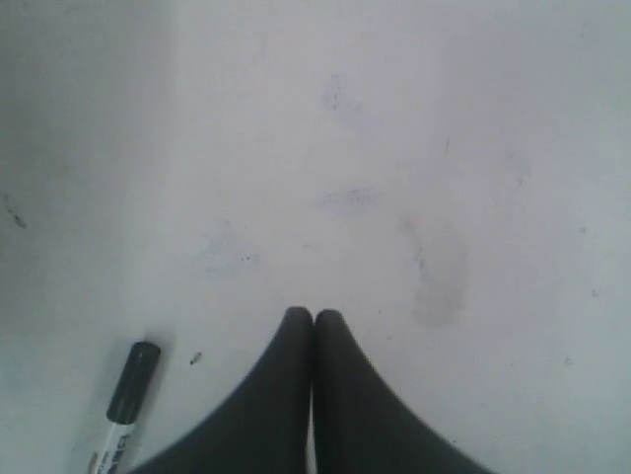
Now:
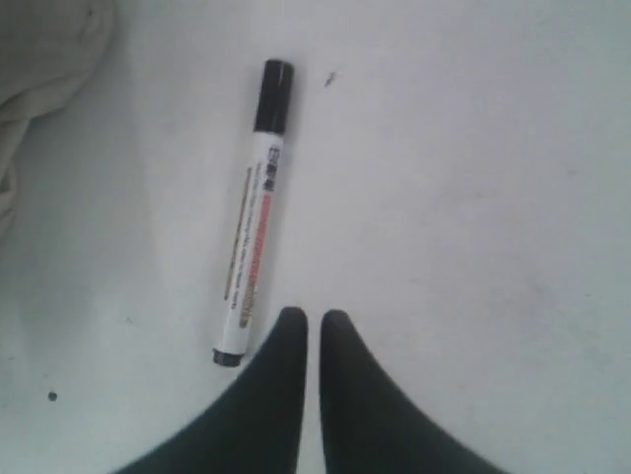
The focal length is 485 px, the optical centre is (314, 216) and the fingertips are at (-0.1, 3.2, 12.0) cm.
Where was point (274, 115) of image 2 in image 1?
[131, 406]
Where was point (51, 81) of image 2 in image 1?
out of view
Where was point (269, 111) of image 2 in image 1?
[126, 401]
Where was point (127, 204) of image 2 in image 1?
out of view
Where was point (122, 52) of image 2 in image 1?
out of view
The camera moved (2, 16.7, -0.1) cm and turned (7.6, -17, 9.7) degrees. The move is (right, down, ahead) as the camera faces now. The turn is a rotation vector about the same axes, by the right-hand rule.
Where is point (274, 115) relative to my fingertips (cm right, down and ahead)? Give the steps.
Match in image 1: (131, 406)
Lens distortion: small
Corrected for the turn = (131, 406) rotated by (-7.6, 17, -9.7) degrees = (315, 488)
Shift in y = 488 - 115 = 373 px
Pixels from centre = 488 - 216 = 272 px
Depth = (focal length · move down - pixels from centre · move ahead) / shift = (485 · 16.7 - 272 · (-0.1)) / 373 = (8099.5 - (-27.2)) / 373 = 8126.7 / 373 = 21.8 cm
Right of the camera = (x - centre x) · depth / focal length = (274 - 314) · 21.8 / 485 = -1.8 cm
Down from the camera = (y - centre y) · depth / focal length = (115 - 216) · 21.8 / 485 = -4.5 cm
Offset = (right, down, depth) - fingertips = (-1.8, -4.5, 21.8) - (-0.1, 3.2, 12.0) = (-1.7, -7.7, 9.8) cm
Between the fingers? no
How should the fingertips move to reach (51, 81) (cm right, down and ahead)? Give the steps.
Match in image 1: out of view, so can't triangulate
Estimated depth ≈ 23.9 cm
Right of the camera ≈ -12.8 cm
Down from the camera ≈ -6.6 cm
Offset = (right, down, depth) - fingertips = (-12.8, -6.6, 23.9) - (-0.1, 3.2, 12.0) = (-12.7, -9.8, 11.9) cm
Between the fingers? no
